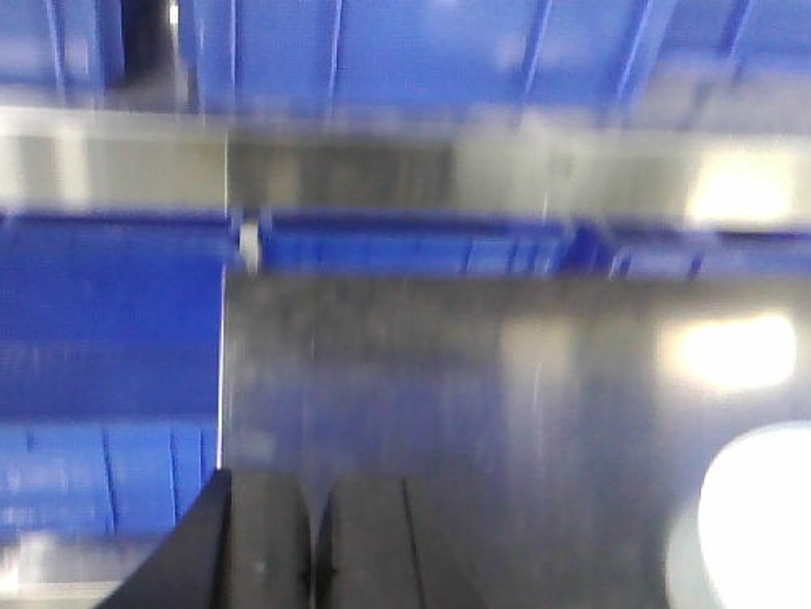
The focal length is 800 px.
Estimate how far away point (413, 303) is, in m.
0.522
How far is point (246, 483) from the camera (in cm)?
11.4
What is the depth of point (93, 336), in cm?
108.0
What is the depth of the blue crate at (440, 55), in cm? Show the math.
Actual size: about 31.2 cm
Opposite edges: (185, 55), (656, 55)
Size in pixels = 656 - 185 = 471 px
Depth = focal length * actual size / size in pixels = 800 * 31.2 / 471 = 53.0 cm
